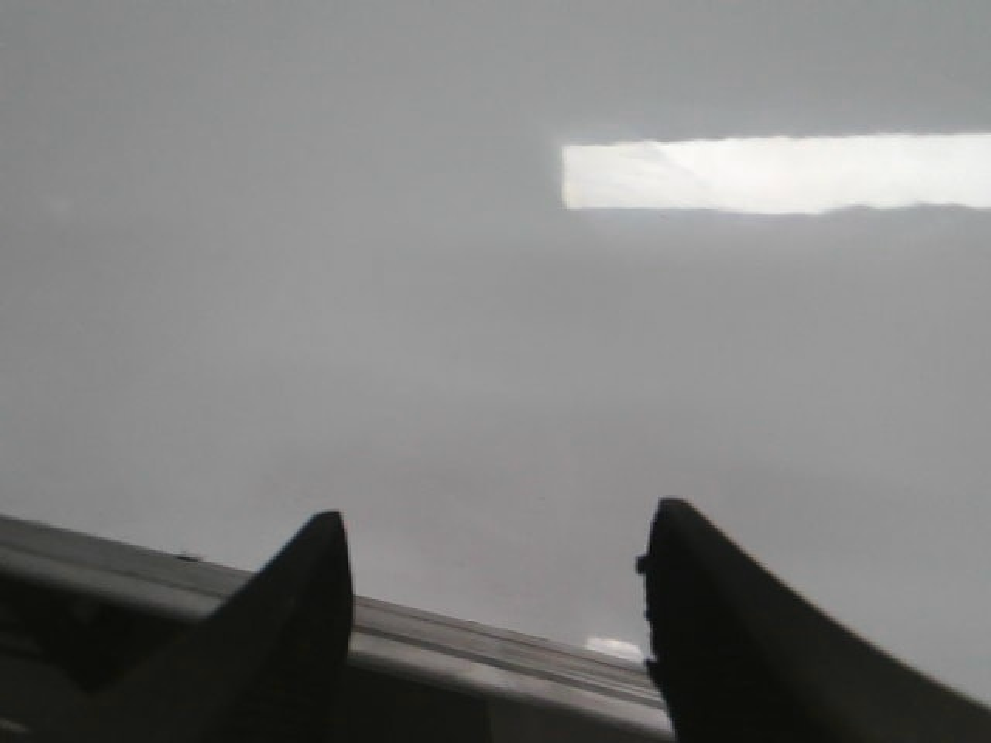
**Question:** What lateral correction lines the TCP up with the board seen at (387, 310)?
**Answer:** Around 0.042 m left.

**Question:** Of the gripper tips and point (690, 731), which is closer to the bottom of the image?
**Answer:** Point (690, 731) is nearer the bottom of the image than the gripper tips.

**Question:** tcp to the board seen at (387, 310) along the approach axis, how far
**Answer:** About 0.182 m, forward only.

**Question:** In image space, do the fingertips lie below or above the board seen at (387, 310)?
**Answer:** In the image, the fingertips are below the board seen at (387, 310).

